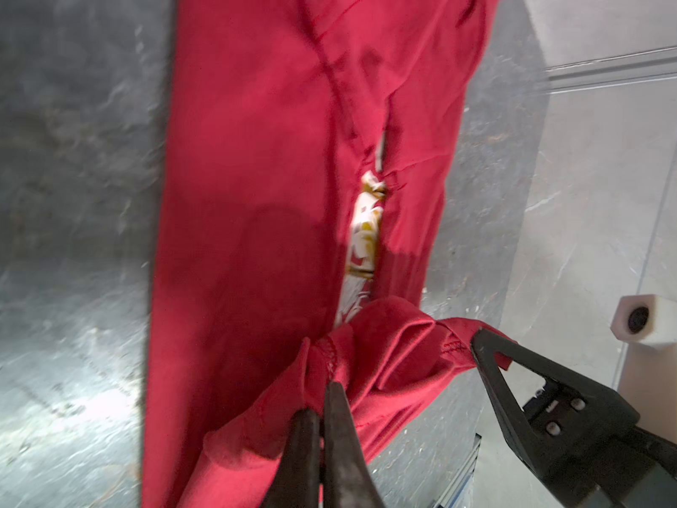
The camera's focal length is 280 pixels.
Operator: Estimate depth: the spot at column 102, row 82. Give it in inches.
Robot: ~3.4 inches
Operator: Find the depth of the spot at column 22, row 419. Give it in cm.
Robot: ~9.0 centimeters
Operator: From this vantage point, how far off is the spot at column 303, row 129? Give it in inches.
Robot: ~5.4 inches
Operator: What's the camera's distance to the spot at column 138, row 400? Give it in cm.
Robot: ~11.5 centimeters
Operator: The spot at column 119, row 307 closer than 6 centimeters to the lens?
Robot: No
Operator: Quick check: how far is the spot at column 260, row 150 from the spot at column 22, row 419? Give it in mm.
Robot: ~122 millimeters
